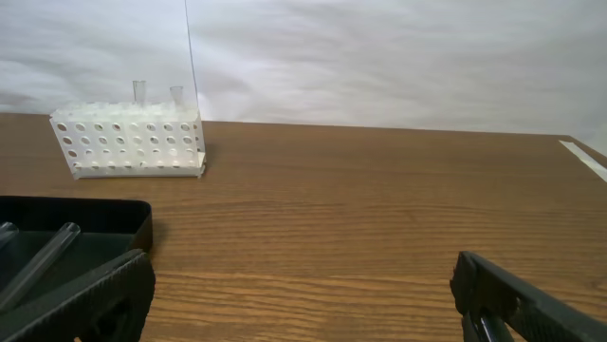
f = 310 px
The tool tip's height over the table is one hundred seventy-five millimetres.
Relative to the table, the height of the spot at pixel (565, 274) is zero millimetres.
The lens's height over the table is two hundred fifty-four millimetres.
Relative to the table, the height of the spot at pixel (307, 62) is one hundred twenty-two millimetres.
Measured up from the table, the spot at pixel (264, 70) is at one hundred five millimetres.
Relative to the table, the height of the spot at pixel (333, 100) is fifty-two millimetres.
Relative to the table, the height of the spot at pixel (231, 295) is zero millimetres.
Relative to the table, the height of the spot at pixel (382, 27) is one hundred eighty-eight millimetres.
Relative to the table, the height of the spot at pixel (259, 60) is one hundred twenty-two millimetres.
